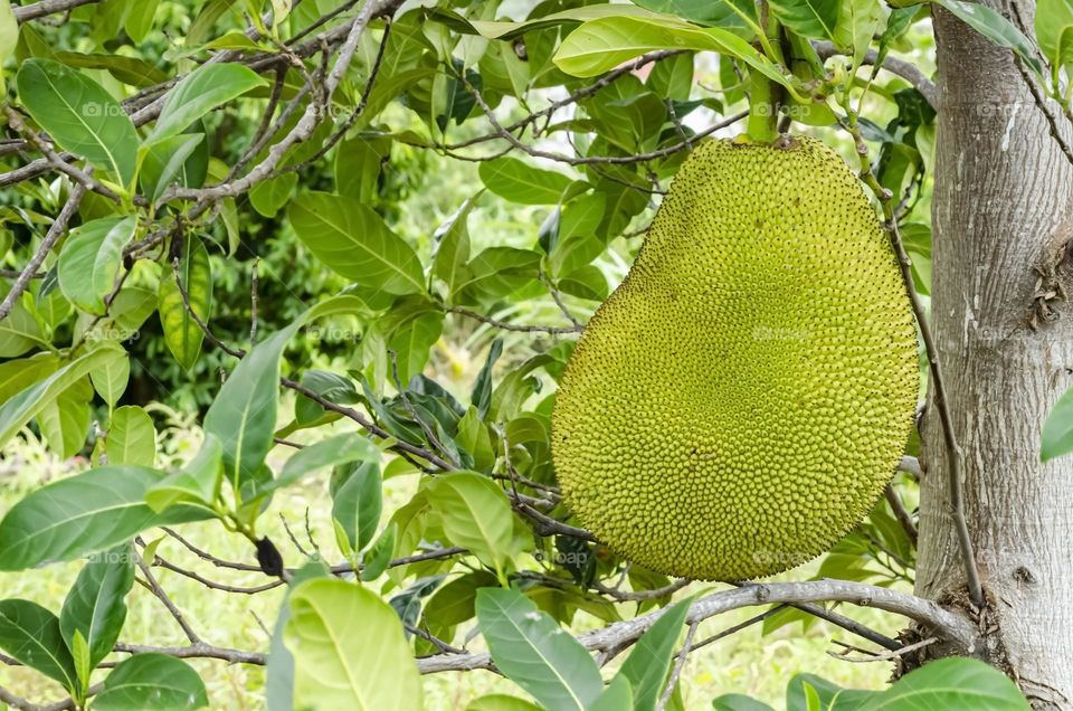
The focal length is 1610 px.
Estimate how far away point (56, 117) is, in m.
1.182
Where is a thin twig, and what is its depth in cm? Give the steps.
Location: (931, 360)
Endpoints: (851, 112), (981, 605)
Size in the image = √((981 - 851)² + (605 - 112)²) = 510 px
Real size ≈ 41.9 cm
Distance = focal length · real size / size in the image = 1610 · 41.9 / 510 = 132.3 cm
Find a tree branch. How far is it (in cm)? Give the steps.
Location: (752, 598)
Endpoints: (417, 665), (967, 621)
Size in the image = √((967 - 417)² + (665 - 621)²) = 552 px
Real size ≈ 44.5 cm
Distance = focal length · real size / size in the image = 1610 · 44.5 / 552 = 129.8 cm
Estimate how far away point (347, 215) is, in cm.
163.1
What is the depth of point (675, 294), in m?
1.405
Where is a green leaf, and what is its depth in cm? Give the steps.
Location: (651, 37)
Endpoints: (561, 44), (789, 82)
Size in the image = √((789 - 561)² + (82 - 44)²) = 231 px
Real size ≈ 17.5 cm
Distance = focal length · real size / size in the image = 1610 · 17.5 / 231 = 122.0 cm
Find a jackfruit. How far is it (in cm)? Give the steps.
Location: (743, 369)
Endpoints: (670, 574), (824, 148)
Size in the image = √((824 - 670)² + (574 - 148)²) = 453 px
Real size ≈ 38.4 cm
Distance = focal length · real size / size in the image = 1610 · 38.4 / 453 = 136.5 cm
